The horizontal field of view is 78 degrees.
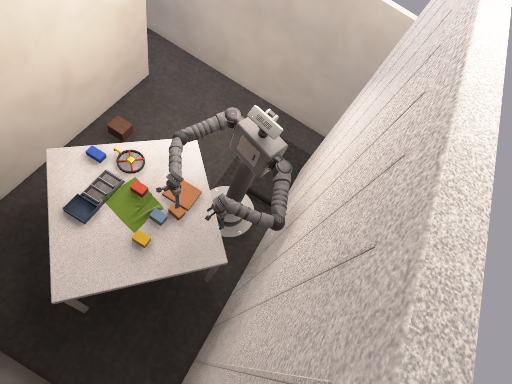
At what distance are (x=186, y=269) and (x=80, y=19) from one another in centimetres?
197.9

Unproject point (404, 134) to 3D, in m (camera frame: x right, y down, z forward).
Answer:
(0.415, -0.161, 0.881)

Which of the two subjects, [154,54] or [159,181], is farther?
[154,54]

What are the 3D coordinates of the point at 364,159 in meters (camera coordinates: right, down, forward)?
(0.391, -0.117, 1.137)

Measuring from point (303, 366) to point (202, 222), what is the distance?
5.504 feet

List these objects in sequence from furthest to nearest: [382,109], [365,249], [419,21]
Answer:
[419,21]
[382,109]
[365,249]

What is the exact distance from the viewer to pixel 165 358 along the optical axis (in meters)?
2.428

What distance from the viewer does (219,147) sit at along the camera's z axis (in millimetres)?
3425

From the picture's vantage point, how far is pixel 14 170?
2568 millimetres

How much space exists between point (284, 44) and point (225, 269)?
231.5cm

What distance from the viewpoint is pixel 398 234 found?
0.580 m

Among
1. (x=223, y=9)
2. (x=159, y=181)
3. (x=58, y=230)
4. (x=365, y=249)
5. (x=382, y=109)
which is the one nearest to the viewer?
(x=365, y=249)

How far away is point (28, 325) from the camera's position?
7.530 ft

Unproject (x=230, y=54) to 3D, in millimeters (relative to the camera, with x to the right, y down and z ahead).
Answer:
(-295, -1589, 3644)

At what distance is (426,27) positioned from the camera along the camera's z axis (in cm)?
149.4

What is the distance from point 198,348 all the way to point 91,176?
155.3 cm

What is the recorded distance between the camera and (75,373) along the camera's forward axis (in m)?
2.244

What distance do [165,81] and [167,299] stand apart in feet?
7.912

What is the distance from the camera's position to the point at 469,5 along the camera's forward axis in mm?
1024

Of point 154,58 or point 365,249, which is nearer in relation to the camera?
point 365,249

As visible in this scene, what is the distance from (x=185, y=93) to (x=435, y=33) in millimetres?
2875

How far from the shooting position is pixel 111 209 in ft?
6.909

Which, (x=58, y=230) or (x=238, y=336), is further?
(x=58, y=230)
